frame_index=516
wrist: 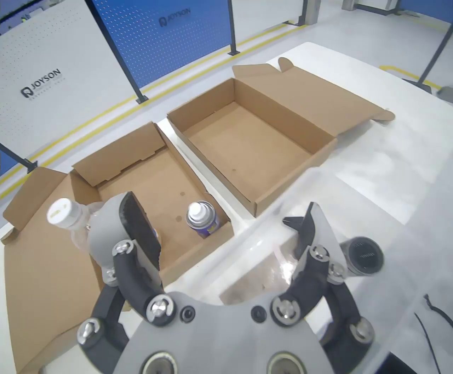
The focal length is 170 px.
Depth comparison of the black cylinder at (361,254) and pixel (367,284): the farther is pixel (367,284).
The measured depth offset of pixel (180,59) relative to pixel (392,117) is 166.7 centimetres.
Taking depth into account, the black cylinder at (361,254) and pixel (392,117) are 39.5 centimetres apart.
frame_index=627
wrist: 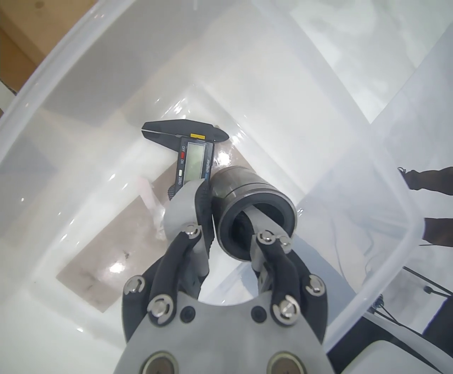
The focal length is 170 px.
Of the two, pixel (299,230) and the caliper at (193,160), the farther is pixel (299,230).
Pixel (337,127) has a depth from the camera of 18.0 centimetres.
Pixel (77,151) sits 14.3 centimetres from the camera.
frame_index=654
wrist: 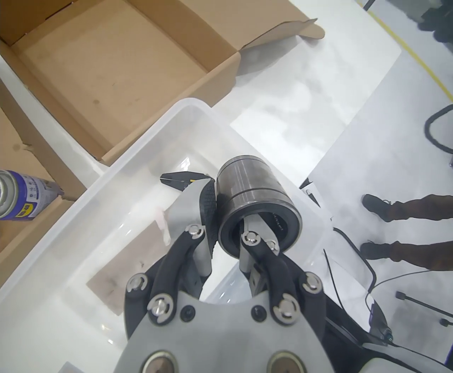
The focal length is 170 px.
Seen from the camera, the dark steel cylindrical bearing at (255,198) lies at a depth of 10.4 centimetres.
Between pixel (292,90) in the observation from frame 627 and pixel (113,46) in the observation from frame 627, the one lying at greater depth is pixel (292,90) in the observation from frame 627.
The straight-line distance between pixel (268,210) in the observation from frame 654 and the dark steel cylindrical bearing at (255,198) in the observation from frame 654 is 1.2 centimetres.
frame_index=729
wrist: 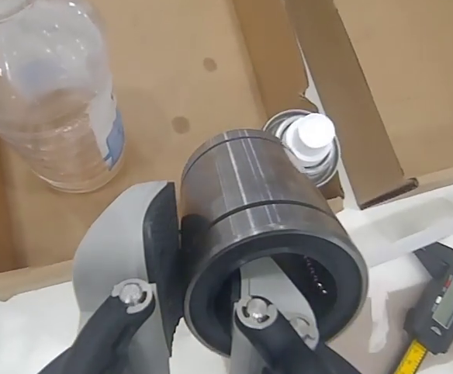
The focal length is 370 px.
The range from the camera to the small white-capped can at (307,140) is 17.4 centimetres.
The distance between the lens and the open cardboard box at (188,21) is 30.9 centimetres.
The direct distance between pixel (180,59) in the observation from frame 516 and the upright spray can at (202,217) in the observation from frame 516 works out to 255.0 centimetres.
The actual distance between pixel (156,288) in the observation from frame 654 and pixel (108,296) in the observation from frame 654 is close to 20.8 centimetres.
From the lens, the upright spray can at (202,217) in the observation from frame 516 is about 22.9 centimetres away.
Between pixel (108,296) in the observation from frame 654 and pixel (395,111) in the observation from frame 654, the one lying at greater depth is pixel (395,111) in the observation from frame 654.
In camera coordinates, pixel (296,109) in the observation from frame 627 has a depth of 17.0 centimetres.
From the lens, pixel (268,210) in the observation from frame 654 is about 10.7 centimetres away.
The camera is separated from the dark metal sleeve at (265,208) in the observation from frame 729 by 11.1 centimetres.
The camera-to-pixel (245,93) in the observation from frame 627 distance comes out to 16.0 centimetres.
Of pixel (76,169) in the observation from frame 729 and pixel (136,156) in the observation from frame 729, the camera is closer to pixel (76,169) in the observation from frame 729.
